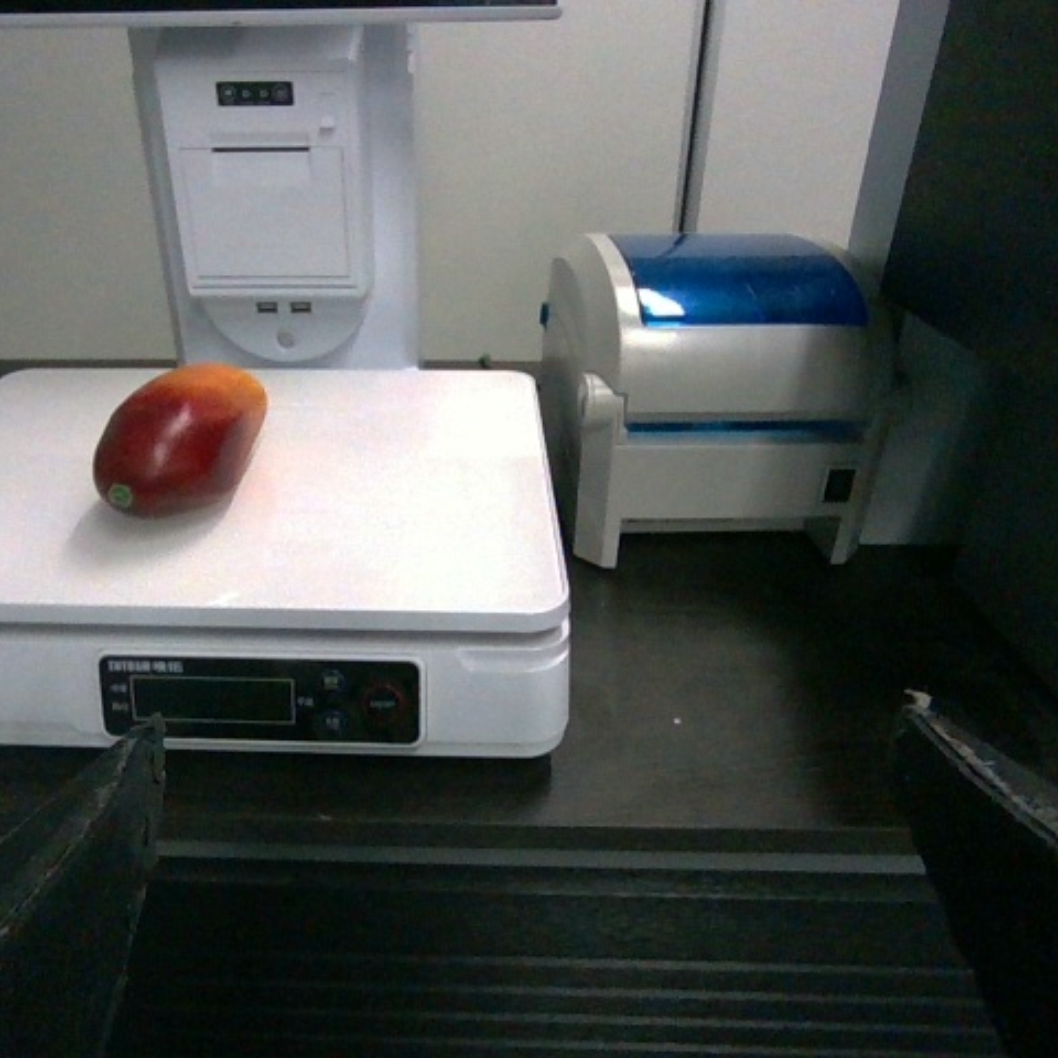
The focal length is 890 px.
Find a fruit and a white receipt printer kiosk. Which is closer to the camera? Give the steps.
Fruit: pixel (181, 437), depth ≈ 38.7 cm
White receipt printer kiosk: pixel (265, 190), depth ≈ 57.1 cm
Compare the depths: 38.7 < 57.1
Closer: fruit
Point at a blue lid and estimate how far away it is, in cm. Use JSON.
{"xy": [739, 386], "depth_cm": 48.3}
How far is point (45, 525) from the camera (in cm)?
41.1
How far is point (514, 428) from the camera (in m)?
0.506
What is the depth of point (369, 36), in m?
0.549
